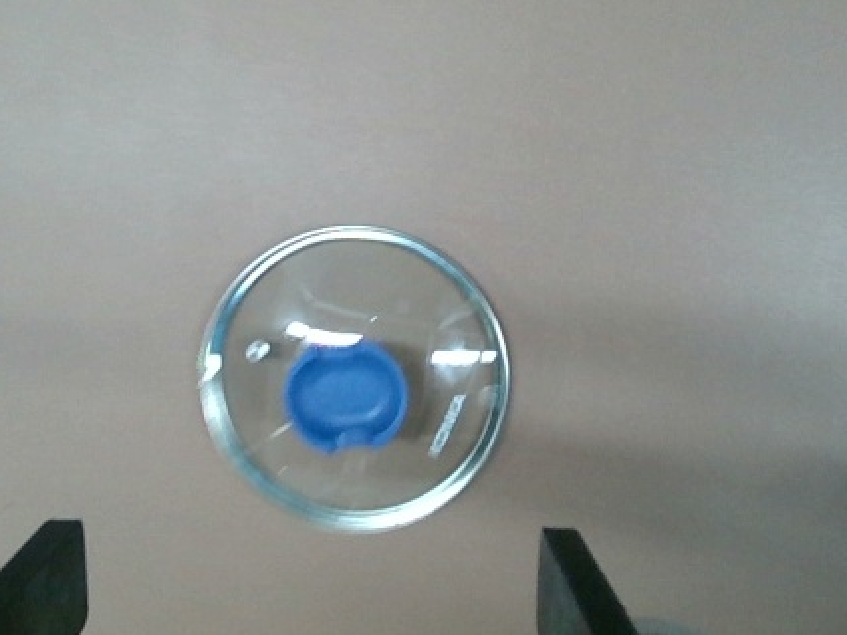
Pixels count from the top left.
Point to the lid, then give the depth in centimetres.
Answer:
x=356, y=378, 38.7 centimetres
